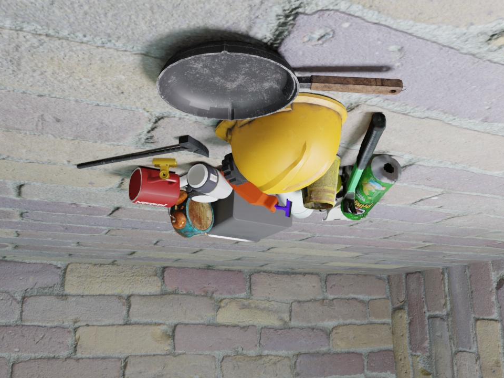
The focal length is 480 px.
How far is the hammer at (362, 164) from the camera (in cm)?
97.6
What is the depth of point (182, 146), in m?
1.030
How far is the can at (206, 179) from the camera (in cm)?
112.9
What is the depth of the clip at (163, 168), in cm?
106.2
